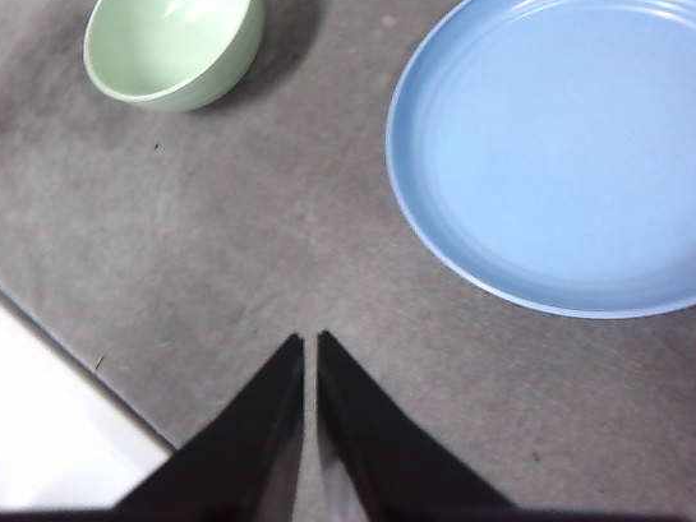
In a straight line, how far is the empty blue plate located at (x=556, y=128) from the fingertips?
244 mm
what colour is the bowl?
the bowl is pale green.
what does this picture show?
a robot's dark gripper points at a grey surface with a plate and a small bowl on it.
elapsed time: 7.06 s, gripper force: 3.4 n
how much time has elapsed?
7.06 s have elapsed.
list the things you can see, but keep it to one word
tableware
